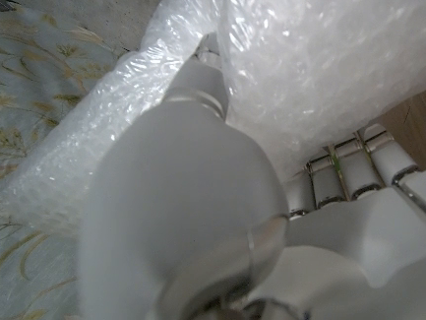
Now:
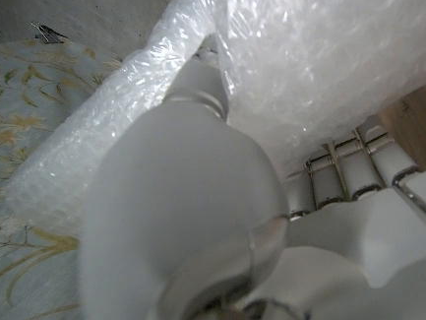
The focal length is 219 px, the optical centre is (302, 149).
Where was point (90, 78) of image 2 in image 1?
[55, 49]
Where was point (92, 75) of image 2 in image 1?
[58, 46]
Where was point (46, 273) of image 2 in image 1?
[56, 246]
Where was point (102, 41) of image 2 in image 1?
[61, 7]
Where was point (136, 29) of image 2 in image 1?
out of view
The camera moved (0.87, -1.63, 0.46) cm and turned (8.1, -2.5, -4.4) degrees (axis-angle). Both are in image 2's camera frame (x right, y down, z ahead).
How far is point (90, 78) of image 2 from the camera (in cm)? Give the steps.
Same point in image 1: (55, 49)
Lens distortion: small, but non-square pixels can throw off triangulation
Depth by eye ≈ 67.4 cm
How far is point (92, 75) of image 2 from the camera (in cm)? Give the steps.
Same point in image 1: (58, 46)
Lens distortion: small, but non-square pixels can throw off triangulation
Depth by eye ≈ 68.8 cm
